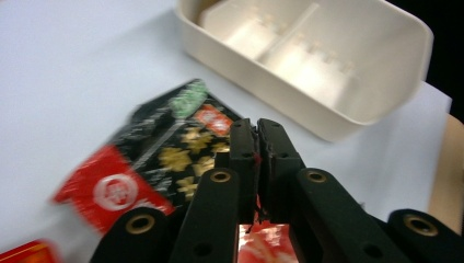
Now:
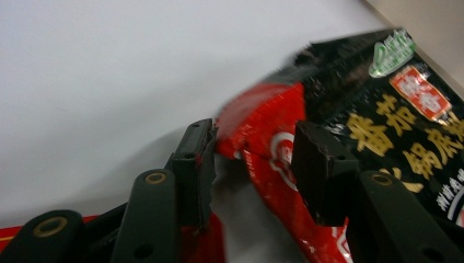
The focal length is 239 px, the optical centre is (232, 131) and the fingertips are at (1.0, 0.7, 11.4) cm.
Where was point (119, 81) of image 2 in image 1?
out of view
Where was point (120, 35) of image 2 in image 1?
out of view
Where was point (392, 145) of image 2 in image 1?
[191, 161]
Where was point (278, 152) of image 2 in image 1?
[107, 189]
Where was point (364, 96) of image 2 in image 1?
[173, 132]
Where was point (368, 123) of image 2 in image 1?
[175, 151]
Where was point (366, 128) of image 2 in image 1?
[173, 155]
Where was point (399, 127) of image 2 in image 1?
[199, 147]
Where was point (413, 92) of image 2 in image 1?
[209, 120]
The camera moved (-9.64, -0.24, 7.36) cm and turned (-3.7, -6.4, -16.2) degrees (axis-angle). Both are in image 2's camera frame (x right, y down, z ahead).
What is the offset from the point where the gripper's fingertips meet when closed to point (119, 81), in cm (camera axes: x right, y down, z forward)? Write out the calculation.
Match in image 1: out of view, so can't triangulate
Estimated depth ≈ 12.4 cm
Right of the camera = (x − centre x) × depth ÷ focal length = (119 − 232) × 12.4 ÷ 239 = -5.9 cm
Down from the camera = (y − centre y) × depth ÷ focal length = (81 − 131) × 12.4 ÷ 239 = -2.6 cm
From the fingertips = (right, down, depth) − fingertips = (-5.9, -2.6, 12.4) − (1.0, 0.7, 11.4) = (-6.9, -3.3, 1.0) cm
Would the fingertips close on that exact spot? no
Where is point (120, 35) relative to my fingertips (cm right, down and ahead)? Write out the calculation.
Match in image 1: out of view, so can't triangulate
Estimated depth ≈ 13.5 cm
Right of the camera = (x − centre x) × depth ÷ focal length = (120 − 232) × 13.5 ÷ 239 = -6.3 cm
Down from the camera = (y − centre y) × depth ÷ focal length = (35 − 131) × 13.5 ÷ 239 = -5.4 cm
From the fingertips = (right, down, depth) − fingertips = (-6.3, -5.4, 13.5) − (1.0, 0.7, 11.4) = (-7.3, -6.1, 2.1) cm
Would the fingertips close on that exact spot? no
